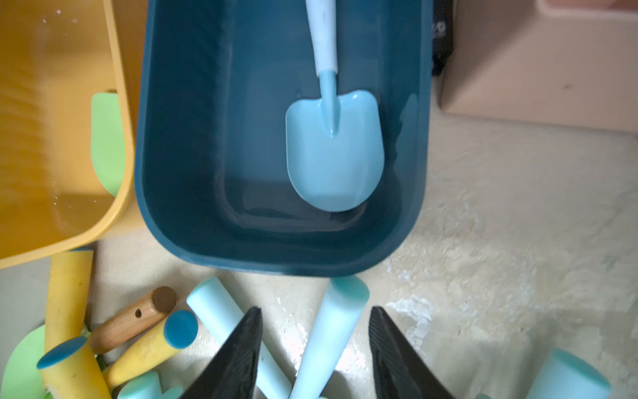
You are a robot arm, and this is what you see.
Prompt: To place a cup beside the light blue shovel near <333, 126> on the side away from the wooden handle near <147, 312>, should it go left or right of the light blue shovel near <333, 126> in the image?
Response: Right.

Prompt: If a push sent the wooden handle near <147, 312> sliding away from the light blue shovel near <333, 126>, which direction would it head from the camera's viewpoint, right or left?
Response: Left.

